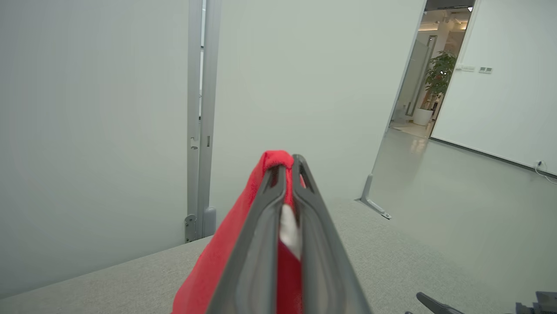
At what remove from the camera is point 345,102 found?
3.071 ft

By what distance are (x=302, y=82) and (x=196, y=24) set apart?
0.389 meters

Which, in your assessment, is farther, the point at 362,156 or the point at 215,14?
the point at 362,156

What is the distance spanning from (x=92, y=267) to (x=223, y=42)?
726 mm

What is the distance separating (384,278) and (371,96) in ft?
2.735

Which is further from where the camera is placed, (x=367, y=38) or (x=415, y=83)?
(x=415, y=83)

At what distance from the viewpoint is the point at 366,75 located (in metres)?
0.950

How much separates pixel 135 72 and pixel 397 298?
71.0 centimetres

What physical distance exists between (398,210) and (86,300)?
1.554m

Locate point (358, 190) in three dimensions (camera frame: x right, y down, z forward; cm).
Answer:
(47.8, 23.9, 127.5)

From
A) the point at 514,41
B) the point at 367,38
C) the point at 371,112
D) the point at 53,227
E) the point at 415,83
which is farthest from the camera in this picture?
the point at 415,83

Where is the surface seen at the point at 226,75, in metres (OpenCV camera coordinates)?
(-0.149, -0.216, 0.618)

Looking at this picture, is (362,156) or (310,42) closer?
(310,42)

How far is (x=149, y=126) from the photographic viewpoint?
1.782 feet

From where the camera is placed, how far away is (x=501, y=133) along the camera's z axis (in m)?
2.854

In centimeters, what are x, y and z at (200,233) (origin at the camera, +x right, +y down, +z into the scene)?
(-27.8, 29.7, 76.1)

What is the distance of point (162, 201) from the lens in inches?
24.82

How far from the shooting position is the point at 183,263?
1.253ft

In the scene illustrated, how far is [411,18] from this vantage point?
0.976m

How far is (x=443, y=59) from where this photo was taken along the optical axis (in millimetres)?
3696

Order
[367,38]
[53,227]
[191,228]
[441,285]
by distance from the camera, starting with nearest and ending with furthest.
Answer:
[441,285] → [53,227] → [191,228] → [367,38]

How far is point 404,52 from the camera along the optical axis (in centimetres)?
103.3

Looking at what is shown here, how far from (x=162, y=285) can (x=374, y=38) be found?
3.507ft
